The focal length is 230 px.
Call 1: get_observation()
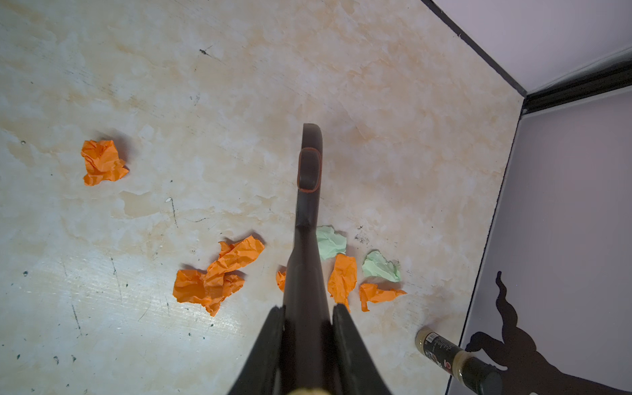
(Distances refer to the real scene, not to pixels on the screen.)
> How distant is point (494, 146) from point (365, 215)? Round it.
Approximately 13 inches
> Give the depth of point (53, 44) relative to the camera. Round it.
Approximately 9 inches
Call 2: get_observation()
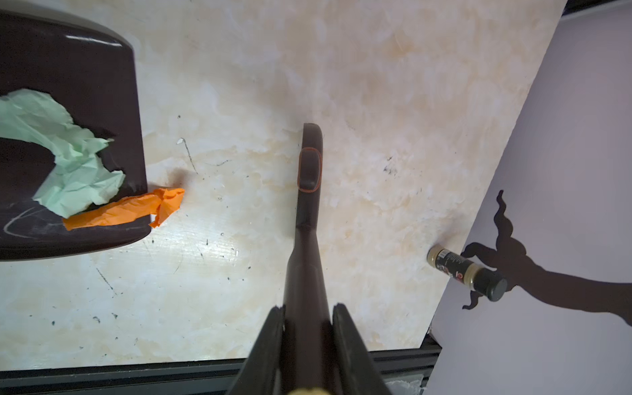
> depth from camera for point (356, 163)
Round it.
Approximately 12 inches
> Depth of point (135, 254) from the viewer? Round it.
Approximately 9 inches
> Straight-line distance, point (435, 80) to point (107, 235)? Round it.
Approximately 17 inches
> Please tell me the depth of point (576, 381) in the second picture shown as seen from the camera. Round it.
Approximately 15 inches
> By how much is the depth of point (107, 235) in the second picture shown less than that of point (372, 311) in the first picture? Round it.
6 inches
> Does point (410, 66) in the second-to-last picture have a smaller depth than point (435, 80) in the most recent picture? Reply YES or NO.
NO
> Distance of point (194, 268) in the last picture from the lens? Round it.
Approximately 10 inches
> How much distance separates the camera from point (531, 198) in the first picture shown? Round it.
Approximately 19 inches
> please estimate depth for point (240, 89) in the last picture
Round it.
Approximately 9 inches
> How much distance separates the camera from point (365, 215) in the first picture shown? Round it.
Approximately 14 inches
